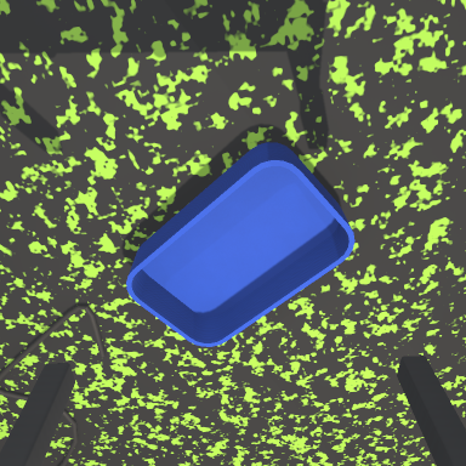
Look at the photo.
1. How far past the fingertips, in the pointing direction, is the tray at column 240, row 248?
11.3 cm
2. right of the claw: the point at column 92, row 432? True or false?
false
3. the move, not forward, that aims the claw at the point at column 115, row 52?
left 5.5 cm / up 8.4 cm
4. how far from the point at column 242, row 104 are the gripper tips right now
13.0 cm
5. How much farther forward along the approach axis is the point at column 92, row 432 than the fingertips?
12.0 cm
